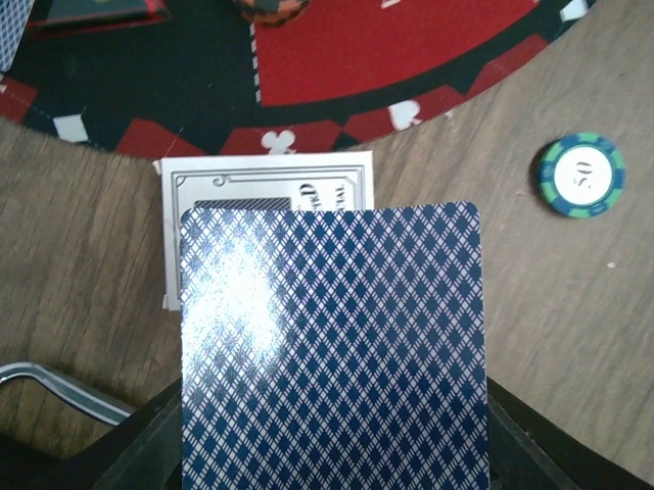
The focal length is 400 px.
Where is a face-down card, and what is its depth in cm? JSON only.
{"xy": [332, 337], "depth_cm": 7.4}
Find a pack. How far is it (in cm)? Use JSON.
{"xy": [266, 189], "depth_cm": 16.7}
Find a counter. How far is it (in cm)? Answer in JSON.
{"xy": [572, 337], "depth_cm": 19.5}
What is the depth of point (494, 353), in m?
0.194
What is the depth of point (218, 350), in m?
0.073
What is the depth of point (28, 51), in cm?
17.8
